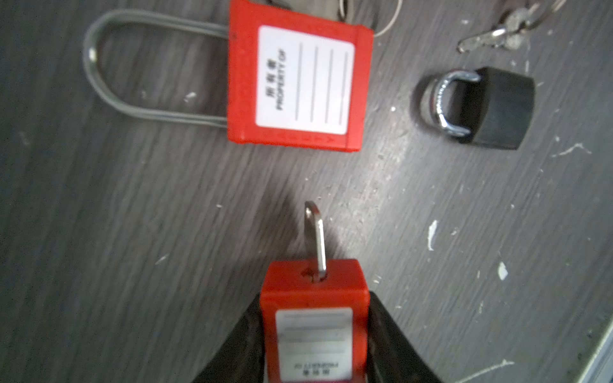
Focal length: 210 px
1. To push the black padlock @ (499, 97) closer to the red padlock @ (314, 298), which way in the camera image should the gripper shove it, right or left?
left
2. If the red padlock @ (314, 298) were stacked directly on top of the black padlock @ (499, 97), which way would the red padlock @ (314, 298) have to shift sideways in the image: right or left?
right
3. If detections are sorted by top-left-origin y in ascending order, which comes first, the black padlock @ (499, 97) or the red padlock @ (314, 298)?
the black padlock
